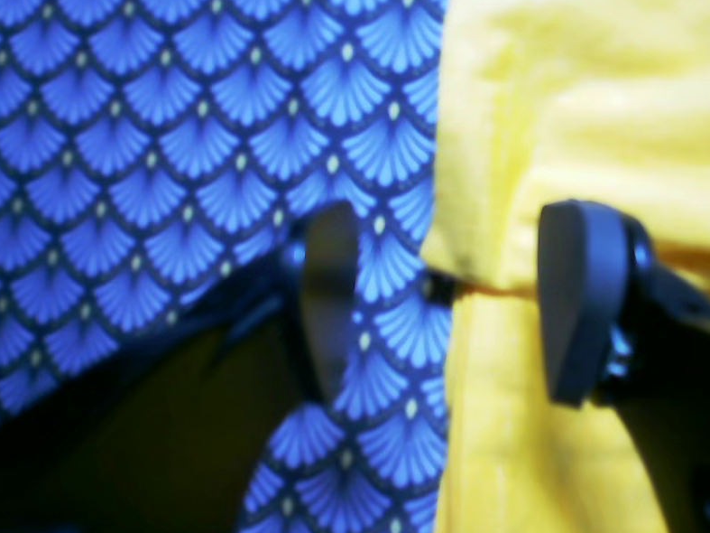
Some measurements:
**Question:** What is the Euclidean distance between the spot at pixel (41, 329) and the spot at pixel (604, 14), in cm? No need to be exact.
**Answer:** About 23cm.

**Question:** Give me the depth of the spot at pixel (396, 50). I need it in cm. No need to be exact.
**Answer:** Somewhere near 17cm.

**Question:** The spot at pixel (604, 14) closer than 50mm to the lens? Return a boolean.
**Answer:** false

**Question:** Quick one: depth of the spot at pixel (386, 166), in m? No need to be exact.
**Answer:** I'd say 0.17m.

